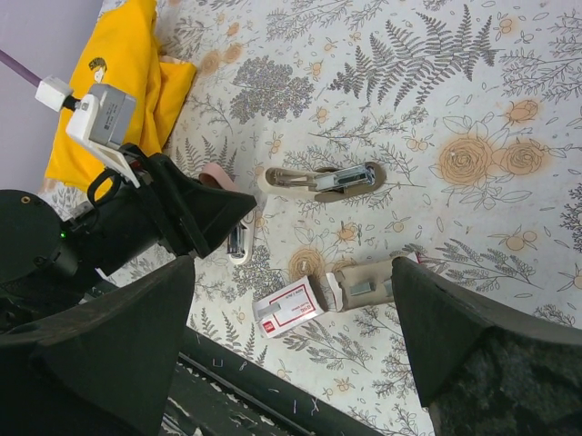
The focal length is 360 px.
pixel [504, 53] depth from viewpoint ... 30 cm
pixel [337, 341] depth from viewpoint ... 32 cm
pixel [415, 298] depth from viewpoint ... 12 cm
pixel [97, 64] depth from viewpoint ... 51 cm
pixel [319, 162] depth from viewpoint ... 37 cm
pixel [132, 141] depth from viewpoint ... 45 cm
